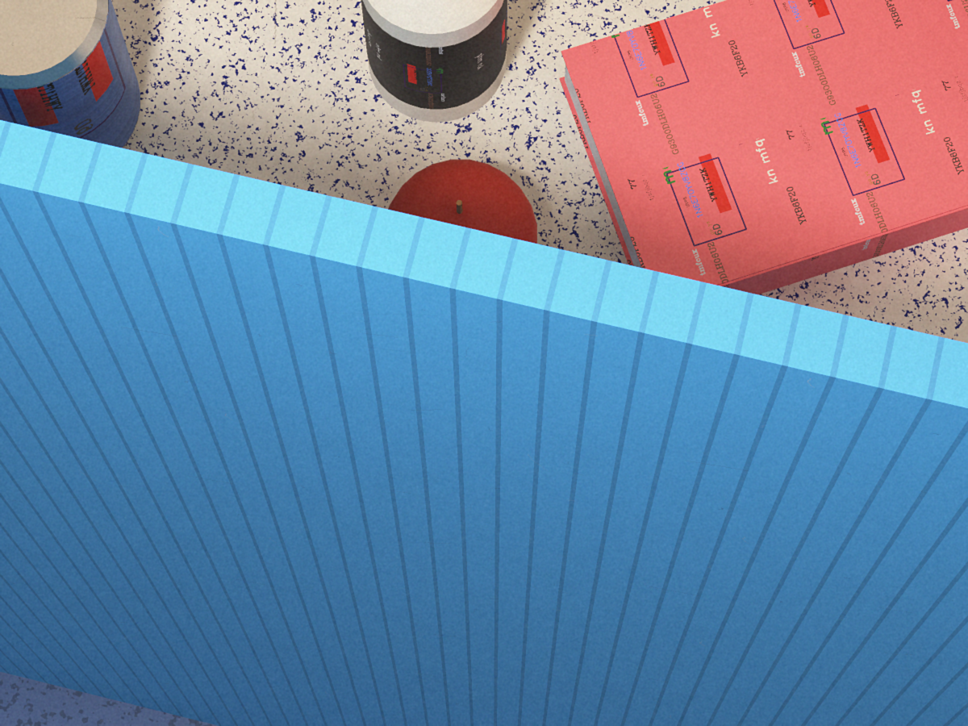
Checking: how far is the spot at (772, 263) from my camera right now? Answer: ~1095 millimetres
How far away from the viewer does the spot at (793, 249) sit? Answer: ~1097 millimetres
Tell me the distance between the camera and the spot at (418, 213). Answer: ~1073 millimetres
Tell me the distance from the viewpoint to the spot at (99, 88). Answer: ~1076 millimetres
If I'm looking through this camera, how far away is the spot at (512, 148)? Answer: ~1145 millimetres
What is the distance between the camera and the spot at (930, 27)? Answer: ~1129 millimetres
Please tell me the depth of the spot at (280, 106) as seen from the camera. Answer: ~1152 millimetres
